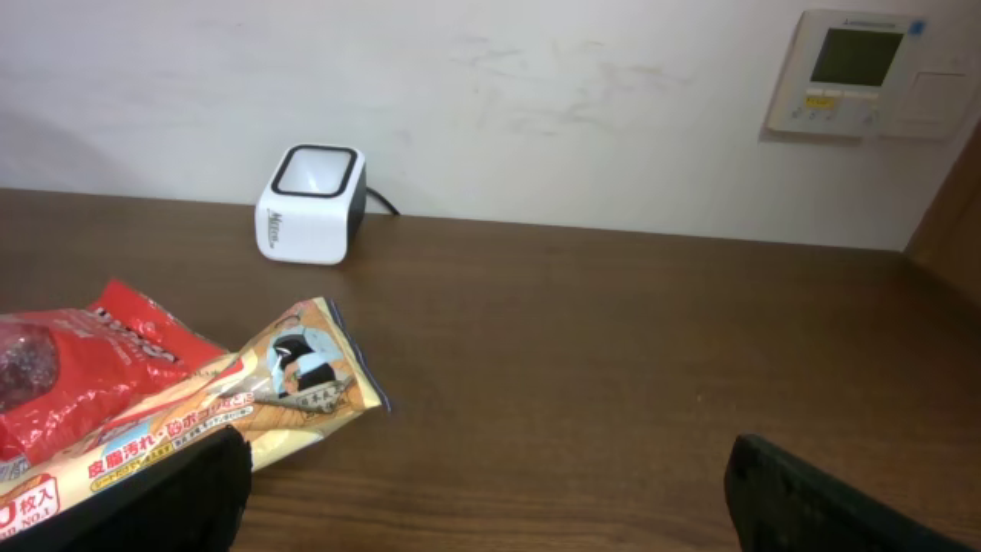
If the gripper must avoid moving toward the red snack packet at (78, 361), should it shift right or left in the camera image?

Right

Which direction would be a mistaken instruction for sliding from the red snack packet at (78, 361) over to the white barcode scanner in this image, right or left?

Left

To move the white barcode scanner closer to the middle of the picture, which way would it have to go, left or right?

Right

